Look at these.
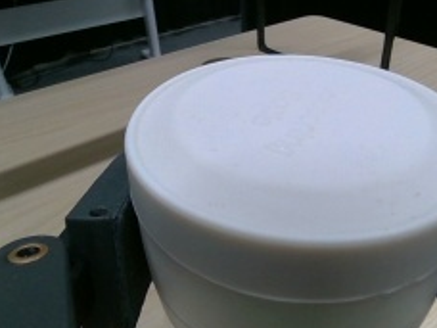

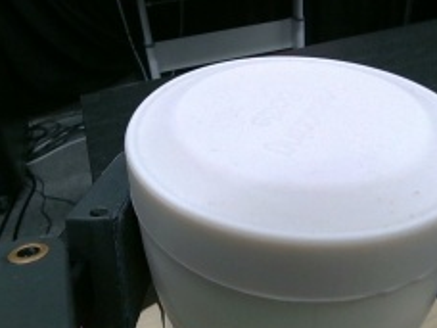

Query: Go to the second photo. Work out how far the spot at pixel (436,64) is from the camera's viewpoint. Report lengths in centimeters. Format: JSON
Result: {"answer_cm": 27}
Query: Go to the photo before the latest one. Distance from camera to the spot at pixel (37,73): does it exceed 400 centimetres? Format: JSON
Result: {"answer": false}
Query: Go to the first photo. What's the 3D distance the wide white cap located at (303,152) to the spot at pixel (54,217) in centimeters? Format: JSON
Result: {"answer_cm": 24}
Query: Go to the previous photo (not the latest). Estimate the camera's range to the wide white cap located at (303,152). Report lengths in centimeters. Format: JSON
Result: {"answer_cm": 7}
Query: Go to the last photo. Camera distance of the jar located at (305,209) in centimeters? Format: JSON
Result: {"answer_cm": 6}
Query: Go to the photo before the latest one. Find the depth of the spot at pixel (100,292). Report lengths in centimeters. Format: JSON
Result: {"answer_cm": 8}
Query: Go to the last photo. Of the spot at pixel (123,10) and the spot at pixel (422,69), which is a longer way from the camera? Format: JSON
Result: {"answer": "spot at pixel (123,10)"}
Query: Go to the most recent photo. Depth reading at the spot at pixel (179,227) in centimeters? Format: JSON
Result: {"answer_cm": 6}
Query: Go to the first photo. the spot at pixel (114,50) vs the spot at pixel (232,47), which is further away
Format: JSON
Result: {"answer": "spot at pixel (114,50)"}
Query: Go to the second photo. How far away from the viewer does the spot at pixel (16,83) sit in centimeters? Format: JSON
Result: {"answer_cm": 199}
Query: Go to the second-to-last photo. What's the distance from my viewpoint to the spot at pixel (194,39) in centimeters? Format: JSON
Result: {"answer_cm": 230}
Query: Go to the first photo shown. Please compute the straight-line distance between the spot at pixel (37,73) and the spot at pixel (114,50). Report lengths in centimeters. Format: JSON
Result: {"answer_cm": 40}
